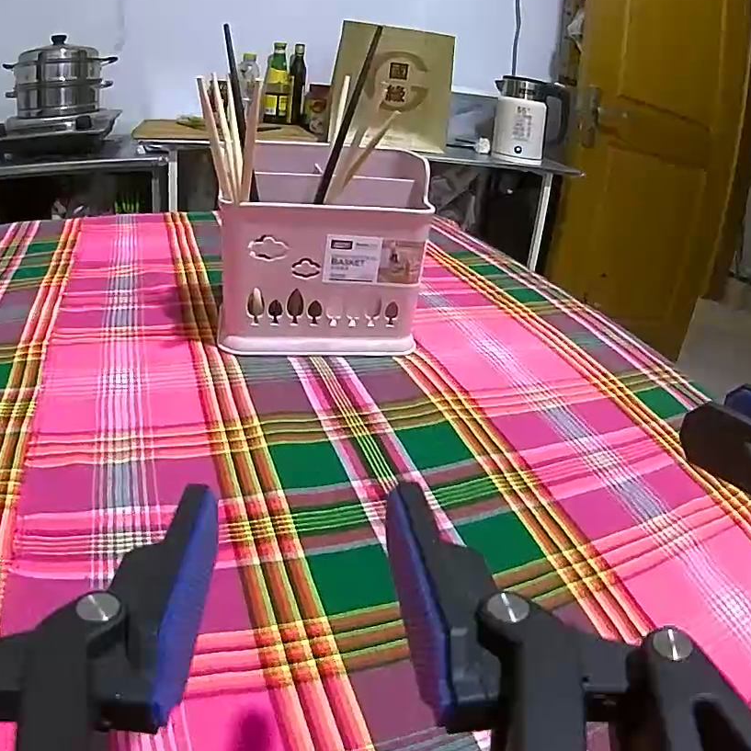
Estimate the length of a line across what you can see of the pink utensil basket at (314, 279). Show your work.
Actual size: about 13.7 cm
Edges: (223, 248), (424, 251)
Size in pixels = sqrt((424 - 223)^2 + (251 - 248)^2) = 201 px
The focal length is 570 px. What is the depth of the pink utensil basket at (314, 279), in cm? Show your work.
Distance from the camera = focal length * actual size / size in pixels = 570 * 13.7 / 201 = 38.9 cm
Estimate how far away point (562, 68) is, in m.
1.676
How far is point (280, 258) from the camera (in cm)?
37.3
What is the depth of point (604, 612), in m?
0.210
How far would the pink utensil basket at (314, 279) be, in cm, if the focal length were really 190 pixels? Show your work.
Distance from the camera = focal length * actual size / size in pixels = 190 * 13.7 / 201 = 13.0 cm
